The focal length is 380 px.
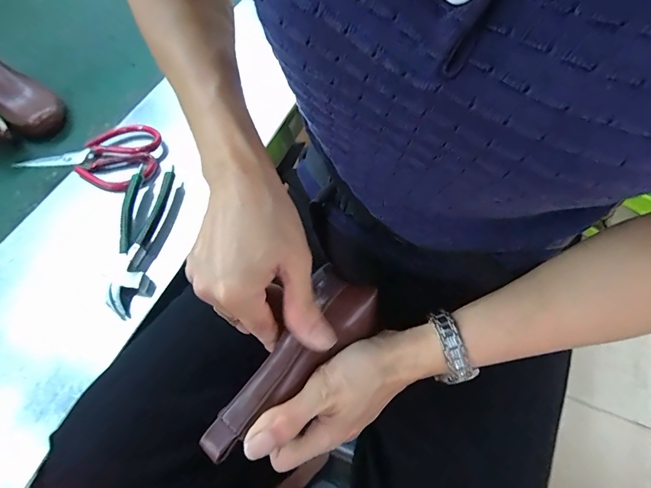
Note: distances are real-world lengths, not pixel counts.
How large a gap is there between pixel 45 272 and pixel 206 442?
0.367m

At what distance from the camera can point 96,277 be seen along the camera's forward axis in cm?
50.5

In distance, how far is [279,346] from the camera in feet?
0.865

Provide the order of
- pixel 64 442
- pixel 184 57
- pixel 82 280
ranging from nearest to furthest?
pixel 184 57, pixel 64 442, pixel 82 280

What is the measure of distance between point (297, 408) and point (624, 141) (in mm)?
216

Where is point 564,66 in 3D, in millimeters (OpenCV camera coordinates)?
(78, -57, 123)

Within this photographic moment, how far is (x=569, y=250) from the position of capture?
0.890 feet

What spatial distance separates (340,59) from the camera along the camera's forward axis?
154 millimetres

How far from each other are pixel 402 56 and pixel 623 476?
4.137ft

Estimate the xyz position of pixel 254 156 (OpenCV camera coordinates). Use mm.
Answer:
(-44, -55, 237)

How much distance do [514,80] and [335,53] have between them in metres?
0.068

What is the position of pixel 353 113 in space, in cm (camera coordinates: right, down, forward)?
(1.3, -6.2, 18.0)

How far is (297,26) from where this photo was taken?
0.153 metres

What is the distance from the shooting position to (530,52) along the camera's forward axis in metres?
0.127

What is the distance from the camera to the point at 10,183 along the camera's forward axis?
1.912 ft

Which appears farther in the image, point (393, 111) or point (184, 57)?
point (184, 57)

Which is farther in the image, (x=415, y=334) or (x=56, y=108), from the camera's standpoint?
(x=56, y=108)

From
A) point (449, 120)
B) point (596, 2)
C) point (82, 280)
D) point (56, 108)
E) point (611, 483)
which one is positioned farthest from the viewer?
point (611, 483)

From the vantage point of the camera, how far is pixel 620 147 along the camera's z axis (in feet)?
0.426

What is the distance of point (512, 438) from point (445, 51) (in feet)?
1.127

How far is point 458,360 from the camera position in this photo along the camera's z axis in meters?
0.259

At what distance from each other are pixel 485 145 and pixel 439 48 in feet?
0.138

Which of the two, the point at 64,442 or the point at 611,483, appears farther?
the point at 611,483
